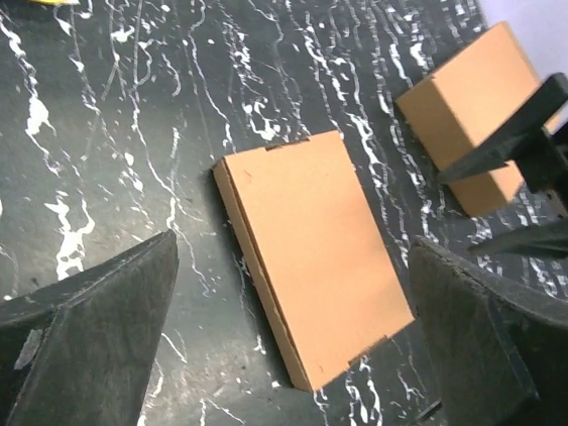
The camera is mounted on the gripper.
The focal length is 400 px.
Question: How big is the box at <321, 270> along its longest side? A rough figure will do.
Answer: 0.19 metres.

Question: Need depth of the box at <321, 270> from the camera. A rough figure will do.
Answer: 0.34 metres.

